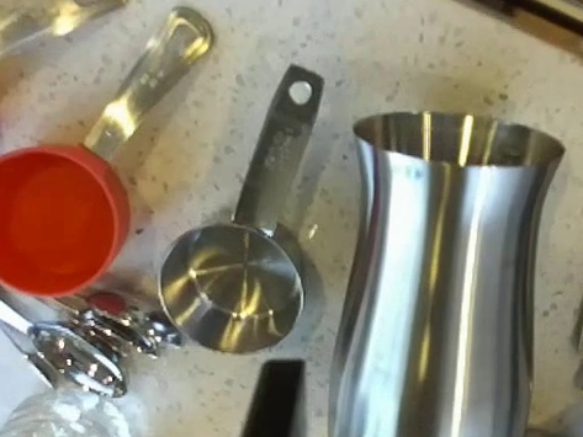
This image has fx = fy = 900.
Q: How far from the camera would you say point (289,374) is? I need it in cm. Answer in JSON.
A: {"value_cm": 15}
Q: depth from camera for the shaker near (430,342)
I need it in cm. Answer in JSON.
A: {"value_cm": 30}
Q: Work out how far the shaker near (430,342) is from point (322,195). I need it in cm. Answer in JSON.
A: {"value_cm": 11}
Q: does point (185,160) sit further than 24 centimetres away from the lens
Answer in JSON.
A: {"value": true}
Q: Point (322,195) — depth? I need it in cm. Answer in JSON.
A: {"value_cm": 40}
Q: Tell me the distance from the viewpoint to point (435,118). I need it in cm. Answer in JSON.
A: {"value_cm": 35}
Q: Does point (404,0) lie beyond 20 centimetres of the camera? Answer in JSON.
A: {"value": true}
